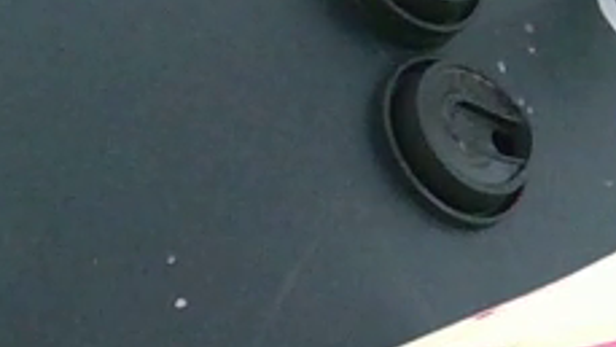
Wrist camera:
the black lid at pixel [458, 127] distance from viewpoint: 49.3 centimeters.
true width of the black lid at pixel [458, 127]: 8.1 centimeters.
